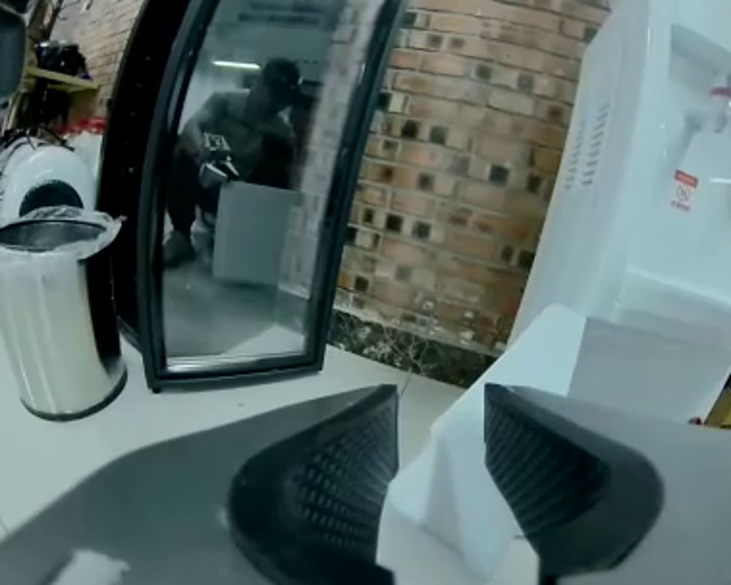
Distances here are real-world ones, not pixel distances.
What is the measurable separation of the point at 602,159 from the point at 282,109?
0.53 metres

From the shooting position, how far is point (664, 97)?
0.15m

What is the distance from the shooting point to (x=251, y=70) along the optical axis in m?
0.42

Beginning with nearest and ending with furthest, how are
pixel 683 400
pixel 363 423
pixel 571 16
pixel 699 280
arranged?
pixel 363 423 < pixel 699 280 < pixel 683 400 < pixel 571 16

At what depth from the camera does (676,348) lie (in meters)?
0.23

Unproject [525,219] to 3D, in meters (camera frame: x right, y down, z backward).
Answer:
(0.366, -0.165, -0.586)

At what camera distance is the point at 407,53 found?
0.58m

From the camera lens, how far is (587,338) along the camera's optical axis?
27.3 centimetres

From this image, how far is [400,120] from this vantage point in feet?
2.10

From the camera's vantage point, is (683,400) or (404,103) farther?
(404,103)

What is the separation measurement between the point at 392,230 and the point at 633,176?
57.2 centimetres

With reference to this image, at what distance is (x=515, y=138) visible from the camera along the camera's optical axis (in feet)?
1.78

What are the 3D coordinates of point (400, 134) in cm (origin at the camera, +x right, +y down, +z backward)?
(7.2, -38.9, -64.9)

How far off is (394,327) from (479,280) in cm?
25.7

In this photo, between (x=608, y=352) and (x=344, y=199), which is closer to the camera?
(x=608, y=352)

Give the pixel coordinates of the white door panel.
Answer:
(463, 564)

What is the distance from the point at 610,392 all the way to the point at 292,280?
62.1 centimetres

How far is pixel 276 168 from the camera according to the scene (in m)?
0.53
